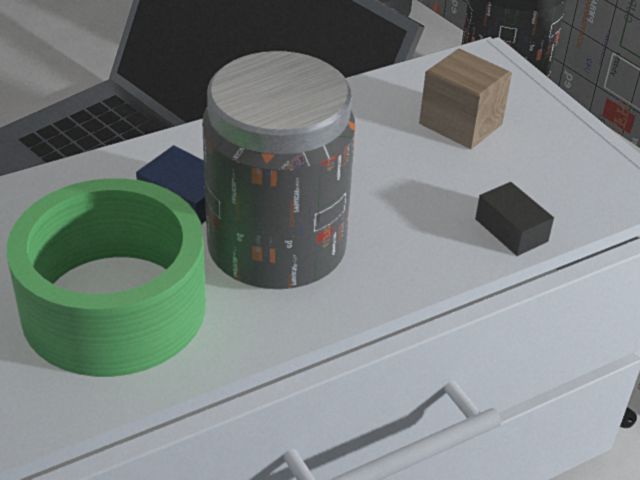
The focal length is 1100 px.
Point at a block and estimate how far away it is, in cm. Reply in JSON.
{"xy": [464, 98], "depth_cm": 66.5}
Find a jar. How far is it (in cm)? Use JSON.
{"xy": [278, 169], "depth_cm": 52.4}
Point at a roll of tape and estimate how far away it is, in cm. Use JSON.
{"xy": [98, 234], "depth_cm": 58.7}
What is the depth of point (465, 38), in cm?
102.1
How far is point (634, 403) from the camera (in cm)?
83.8
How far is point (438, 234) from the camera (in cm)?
62.5
